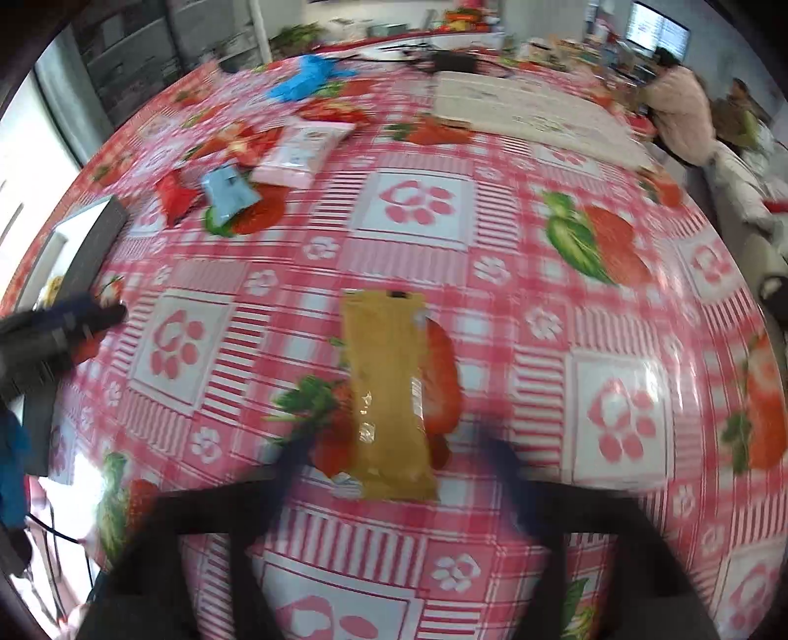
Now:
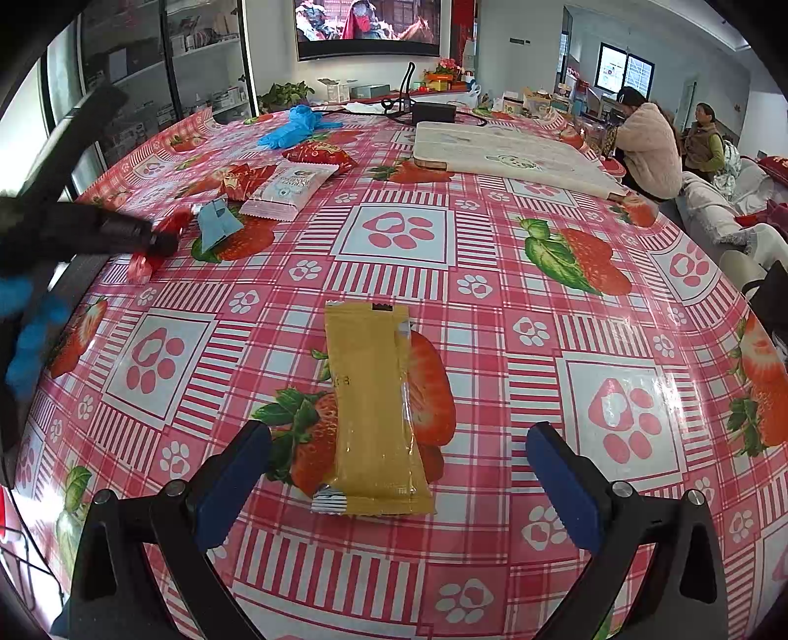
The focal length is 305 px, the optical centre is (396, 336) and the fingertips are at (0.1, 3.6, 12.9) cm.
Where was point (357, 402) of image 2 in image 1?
[372, 397]
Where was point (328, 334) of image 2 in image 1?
[346, 323]
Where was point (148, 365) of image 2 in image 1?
[171, 349]
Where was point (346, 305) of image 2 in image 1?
[365, 293]
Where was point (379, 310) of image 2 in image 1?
[396, 298]
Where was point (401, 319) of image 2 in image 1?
[417, 307]
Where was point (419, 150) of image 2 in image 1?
[440, 107]
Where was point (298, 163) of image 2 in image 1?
[311, 122]
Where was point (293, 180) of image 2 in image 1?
[306, 144]
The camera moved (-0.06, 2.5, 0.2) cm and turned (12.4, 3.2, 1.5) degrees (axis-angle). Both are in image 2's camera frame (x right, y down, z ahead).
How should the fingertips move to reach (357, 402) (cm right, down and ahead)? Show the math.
Same point in image 1: (372, 397)
Lens distortion: small
Without the rotation = (372, 397) rotated by (-12.4, -3.2, -1.5) degrees = (355, 471)
Disparity in y = 471 - 402 = 69 px
Pixels from centre = 471 - 336 = 135 px
Depth = (focal length * move down - pixels from centre * move ahead) / disparity = (305 * 2.5 - 135 * 0.2) / 69 = (762.5 - 27) / 69 = 735.5 / 69 = 10.7 cm
Right of the camera = (x - centre x) * depth / focal length = (357 - 396) * 10.7 / 305 = -1.4 cm
Down from the camera = (y - centre y) * depth / focal length = (402 - 336) * 10.7 / 305 = 2.3 cm
From the fingertips = (right, down, depth) - fingertips = (-1.4, 2.3, 10.7) - (0.1, 3.6, 12.9) = (-1.5, -1.3, -2.2) cm
Between the fingers? no
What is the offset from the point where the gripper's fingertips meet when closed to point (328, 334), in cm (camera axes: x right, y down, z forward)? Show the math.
Same point in image 1: (346, 323)
Lens distortion: small
Without the rotation = (346, 323) rotated by (-12.4, -3.2, -1.5) degrees = (328, 391)
Disparity in y = 391 - 334 = 57 px
Pixels from centre = 391 - 336 = 55 px
Depth = (focal length * move down - pixels from centre * move ahead) / disparity = (305 * 2.5 - 55 * 0.2) / 57 = (762.5 - 11) / 57 = 751.5 / 57 = 13.2 cm
Right of the camera = (x - centre x) * depth / focal length = (328 - 396) * 13.2 / 305 = -2.9 cm
Down from the camera = (y - centre y) * depth / focal length = (334 - 336) * 13.2 / 305 = -0.1 cm
From the fingertips = (right, down, depth) - fingertips = (-2.9, -0.1, 13.2) - (0.1, 3.6, 12.9) = (-3.0, -3.7, 0.3) cm
Between the fingers? no
